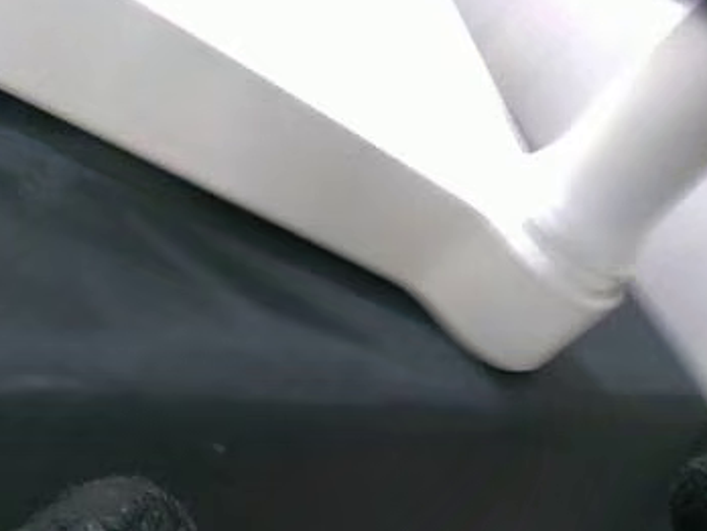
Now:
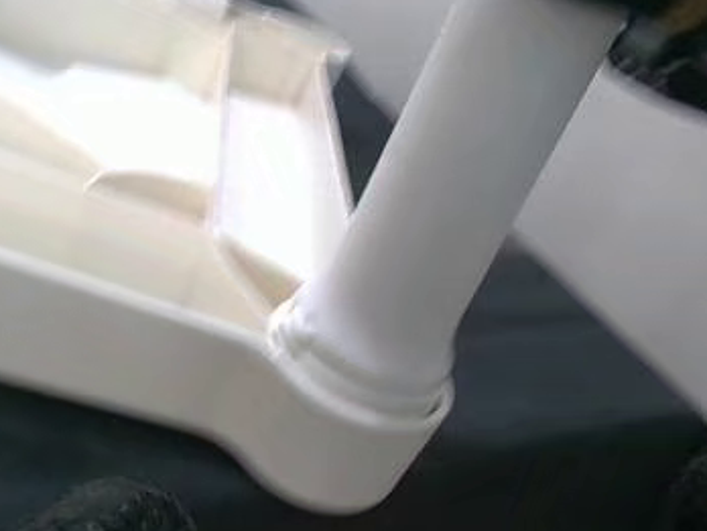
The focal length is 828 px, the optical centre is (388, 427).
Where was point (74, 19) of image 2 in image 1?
out of view
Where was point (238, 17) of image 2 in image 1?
out of view
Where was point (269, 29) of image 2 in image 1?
out of view
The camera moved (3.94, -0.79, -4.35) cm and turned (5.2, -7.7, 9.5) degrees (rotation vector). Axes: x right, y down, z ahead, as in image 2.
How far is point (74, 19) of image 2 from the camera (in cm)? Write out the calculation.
Same point in image 1: out of view, so can't triangulate
Depth ≈ 40.0 cm
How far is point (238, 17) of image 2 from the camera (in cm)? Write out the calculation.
Same point in image 1: out of view, so can't triangulate
Depth ≈ 44.3 cm
